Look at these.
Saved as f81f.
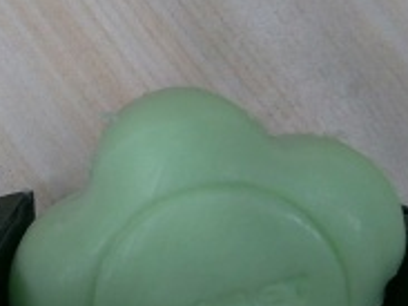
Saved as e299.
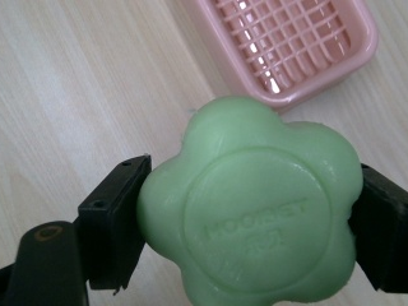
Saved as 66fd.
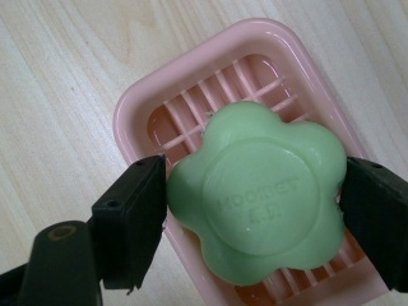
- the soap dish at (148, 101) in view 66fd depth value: 116 mm
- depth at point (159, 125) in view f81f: 67 mm
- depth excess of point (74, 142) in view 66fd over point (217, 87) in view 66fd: 30 mm
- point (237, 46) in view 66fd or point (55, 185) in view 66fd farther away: Point (55, 185) in view 66fd
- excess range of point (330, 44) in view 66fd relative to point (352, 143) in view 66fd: 30 mm
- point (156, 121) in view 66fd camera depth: 129 mm
